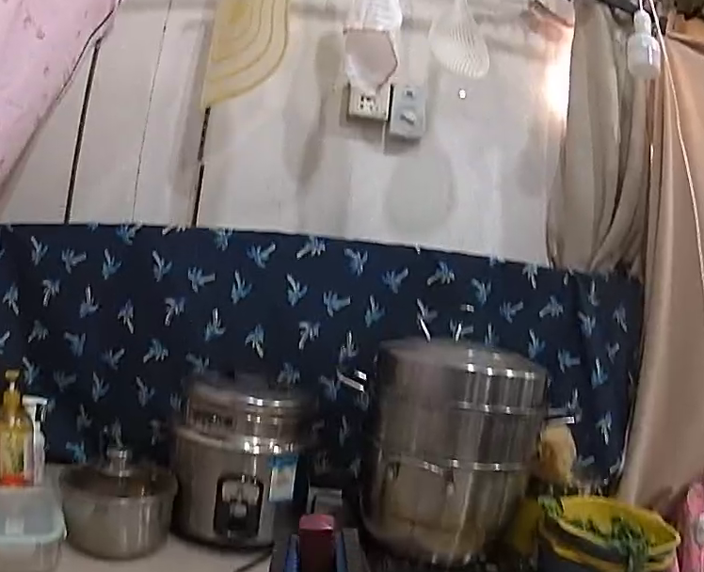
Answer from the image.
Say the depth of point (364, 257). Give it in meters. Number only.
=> 1.138
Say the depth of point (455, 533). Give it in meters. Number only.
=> 0.793
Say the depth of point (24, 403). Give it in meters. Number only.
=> 0.964
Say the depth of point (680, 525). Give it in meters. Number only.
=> 1.020
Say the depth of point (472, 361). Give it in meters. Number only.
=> 0.804
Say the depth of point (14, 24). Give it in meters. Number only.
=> 0.902
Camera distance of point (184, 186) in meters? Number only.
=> 1.196
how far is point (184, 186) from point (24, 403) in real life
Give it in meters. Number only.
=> 0.556
